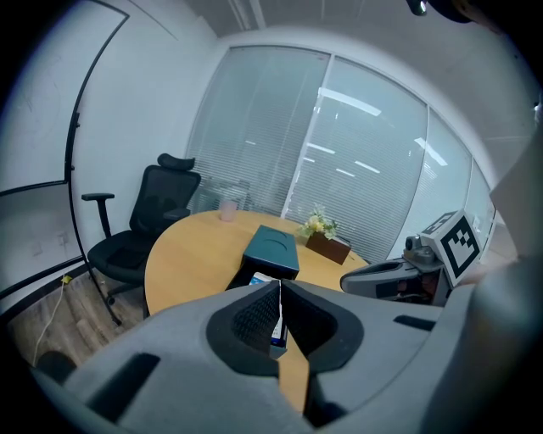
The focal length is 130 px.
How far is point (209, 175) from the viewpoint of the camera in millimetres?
1059

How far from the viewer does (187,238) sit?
1.253 feet

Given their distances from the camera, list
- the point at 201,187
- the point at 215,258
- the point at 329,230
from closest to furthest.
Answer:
the point at 215,258
the point at 329,230
the point at 201,187

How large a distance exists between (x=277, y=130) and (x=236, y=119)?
0.377 m

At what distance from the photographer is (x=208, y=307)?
0.205 feet

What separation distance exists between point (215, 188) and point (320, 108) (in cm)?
110.9

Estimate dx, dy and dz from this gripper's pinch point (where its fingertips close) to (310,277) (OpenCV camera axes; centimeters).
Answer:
(10.9, 14.8, 28.5)

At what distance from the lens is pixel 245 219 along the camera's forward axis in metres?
0.731

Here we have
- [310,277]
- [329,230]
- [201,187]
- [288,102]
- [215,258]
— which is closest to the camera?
[215,258]

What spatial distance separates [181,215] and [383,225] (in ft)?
4.631

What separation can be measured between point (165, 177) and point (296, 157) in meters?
1.063

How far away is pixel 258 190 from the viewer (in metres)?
1.021

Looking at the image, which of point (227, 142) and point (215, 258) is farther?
point (227, 142)

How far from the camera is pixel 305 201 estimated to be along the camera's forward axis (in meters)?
0.974

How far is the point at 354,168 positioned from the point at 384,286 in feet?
3.285

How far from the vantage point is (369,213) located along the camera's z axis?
35.74 inches

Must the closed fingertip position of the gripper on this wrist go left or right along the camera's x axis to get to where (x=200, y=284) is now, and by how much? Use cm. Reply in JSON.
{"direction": "left", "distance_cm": 17.5}

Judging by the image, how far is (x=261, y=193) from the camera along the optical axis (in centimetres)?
102.3

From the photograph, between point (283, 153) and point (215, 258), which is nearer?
point (215, 258)

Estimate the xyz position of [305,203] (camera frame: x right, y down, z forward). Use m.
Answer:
(0.235, -0.103, 0.978)

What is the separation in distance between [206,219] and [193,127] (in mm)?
1078

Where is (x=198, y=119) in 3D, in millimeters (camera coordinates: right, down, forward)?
(-737, -945, 944)

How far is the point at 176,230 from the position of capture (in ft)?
1.290

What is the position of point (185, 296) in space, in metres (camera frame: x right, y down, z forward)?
(-0.181, 0.161, 0.203)

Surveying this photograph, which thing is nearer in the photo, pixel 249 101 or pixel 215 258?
pixel 215 258

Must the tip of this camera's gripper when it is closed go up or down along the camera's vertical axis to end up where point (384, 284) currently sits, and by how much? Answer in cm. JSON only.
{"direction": "down", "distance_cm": 2.6}

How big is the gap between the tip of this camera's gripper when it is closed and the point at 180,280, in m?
0.266
